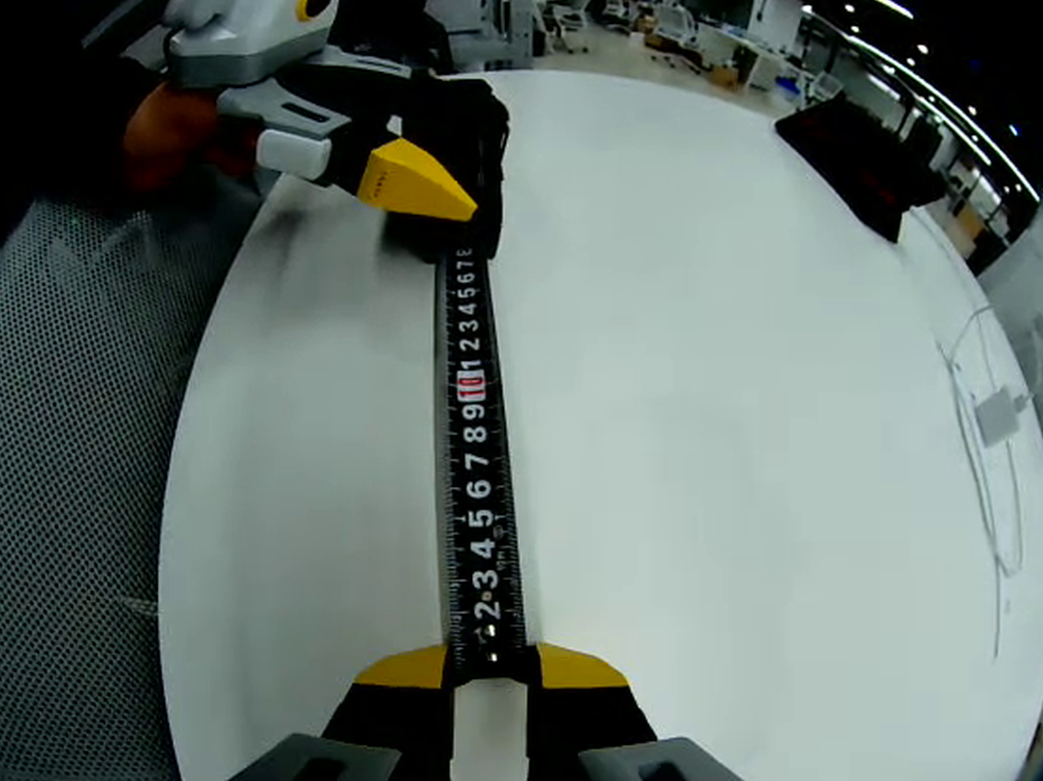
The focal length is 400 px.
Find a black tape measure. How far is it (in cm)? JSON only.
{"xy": [484, 620], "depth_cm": 10.9}
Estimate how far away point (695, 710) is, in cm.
11.3
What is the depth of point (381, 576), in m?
0.137
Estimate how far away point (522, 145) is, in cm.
22.3
